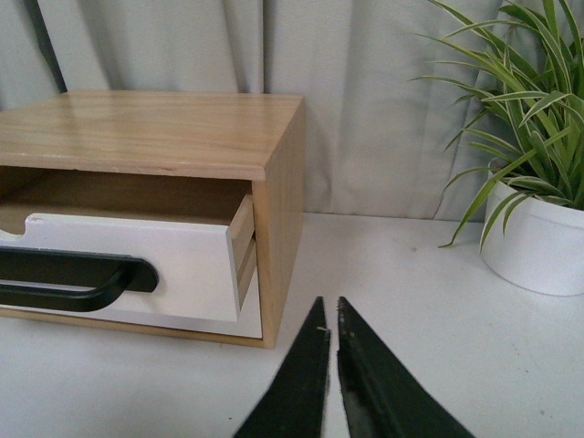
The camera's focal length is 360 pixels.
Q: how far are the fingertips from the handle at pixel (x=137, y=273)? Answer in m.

It's 0.185 m.

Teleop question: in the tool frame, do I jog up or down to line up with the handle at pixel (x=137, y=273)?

It's down in the gripper's frame.

